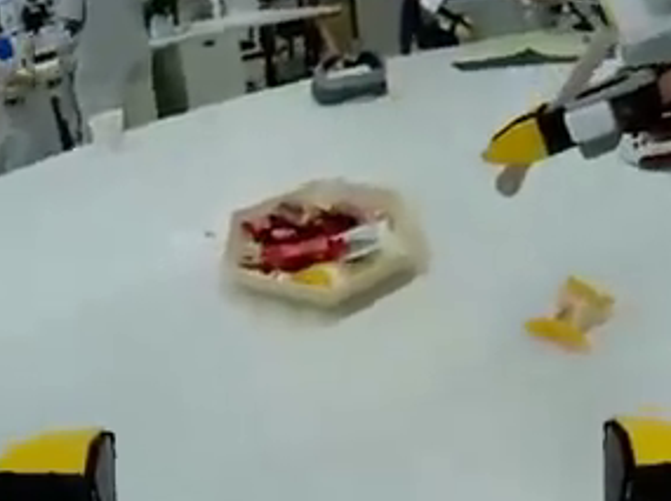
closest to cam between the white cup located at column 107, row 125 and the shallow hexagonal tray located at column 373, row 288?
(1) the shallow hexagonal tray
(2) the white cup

1

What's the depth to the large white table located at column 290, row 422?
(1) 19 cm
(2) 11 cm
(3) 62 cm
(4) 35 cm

4

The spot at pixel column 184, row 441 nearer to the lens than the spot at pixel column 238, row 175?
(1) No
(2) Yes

2

